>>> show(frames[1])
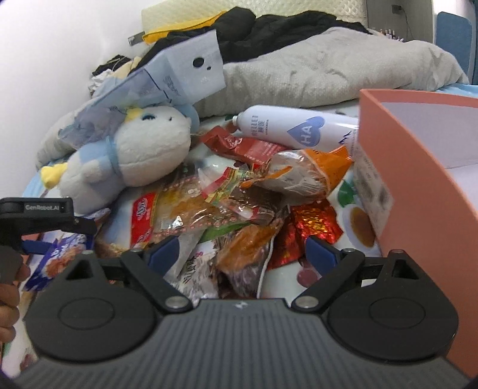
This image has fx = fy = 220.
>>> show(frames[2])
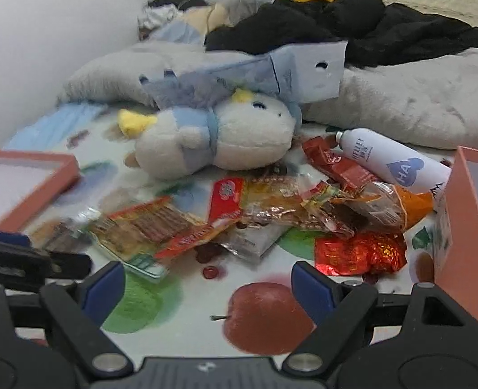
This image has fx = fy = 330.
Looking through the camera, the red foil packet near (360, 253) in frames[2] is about 13 in away.
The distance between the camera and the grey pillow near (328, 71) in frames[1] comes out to 16 in.
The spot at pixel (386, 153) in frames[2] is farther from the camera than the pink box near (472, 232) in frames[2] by 8 in.
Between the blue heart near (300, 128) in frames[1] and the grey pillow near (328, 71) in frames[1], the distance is 9 in.
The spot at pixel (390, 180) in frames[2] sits 17 in from the camera.
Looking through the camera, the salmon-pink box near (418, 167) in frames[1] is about 4 in away.
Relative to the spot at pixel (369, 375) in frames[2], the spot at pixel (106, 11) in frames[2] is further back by 54 in.
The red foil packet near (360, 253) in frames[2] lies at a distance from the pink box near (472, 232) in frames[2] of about 5 in.
